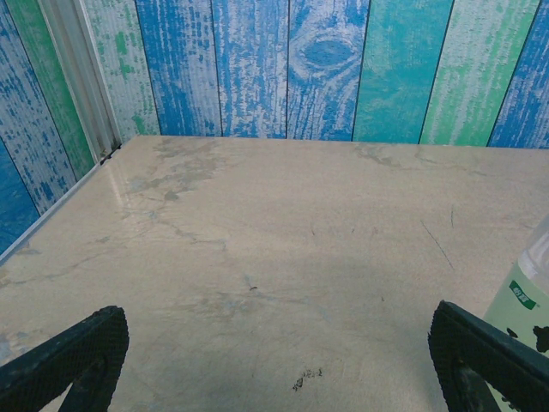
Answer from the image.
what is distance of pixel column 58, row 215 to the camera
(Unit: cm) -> 33.2 centimetres.
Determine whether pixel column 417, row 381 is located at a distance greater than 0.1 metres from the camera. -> Yep.
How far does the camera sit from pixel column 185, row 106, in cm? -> 47.9 centimetres.
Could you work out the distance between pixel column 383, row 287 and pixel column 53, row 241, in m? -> 0.291 metres.
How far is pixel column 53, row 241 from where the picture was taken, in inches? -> 11.9 inches.
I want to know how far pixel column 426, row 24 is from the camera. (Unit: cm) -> 39.7 centimetres.
